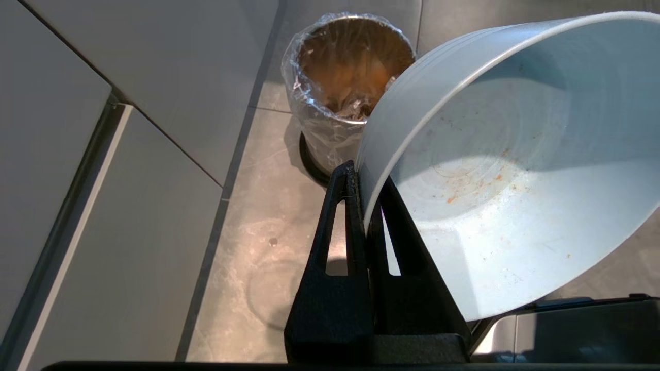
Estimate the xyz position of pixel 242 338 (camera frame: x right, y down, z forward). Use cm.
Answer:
(-17.8, 29.9, 67.6)

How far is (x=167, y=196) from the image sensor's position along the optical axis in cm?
45.9

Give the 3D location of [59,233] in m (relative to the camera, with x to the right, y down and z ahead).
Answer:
(-0.245, 0.038, 0.300)

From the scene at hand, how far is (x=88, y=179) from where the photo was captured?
321mm

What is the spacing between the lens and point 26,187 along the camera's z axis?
10.10 inches

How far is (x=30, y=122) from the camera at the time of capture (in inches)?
9.86

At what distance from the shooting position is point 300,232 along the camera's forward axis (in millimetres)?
740

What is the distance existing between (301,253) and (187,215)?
27.8 cm

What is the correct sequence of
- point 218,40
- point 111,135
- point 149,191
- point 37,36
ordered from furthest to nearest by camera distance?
point 218,40 → point 149,191 → point 111,135 → point 37,36

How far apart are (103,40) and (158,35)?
3.37 inches

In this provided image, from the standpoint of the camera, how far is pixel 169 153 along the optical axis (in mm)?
442

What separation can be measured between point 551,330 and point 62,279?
58.1 cm

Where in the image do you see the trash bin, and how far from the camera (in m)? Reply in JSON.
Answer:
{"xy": [350, 78], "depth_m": 0.666}

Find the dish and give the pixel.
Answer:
[515, 170]

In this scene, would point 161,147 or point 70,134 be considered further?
point 161,147

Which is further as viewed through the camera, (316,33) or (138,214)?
(316,33)

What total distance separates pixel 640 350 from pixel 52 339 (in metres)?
0.694

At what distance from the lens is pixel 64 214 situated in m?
0.298

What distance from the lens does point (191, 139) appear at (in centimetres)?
49.6
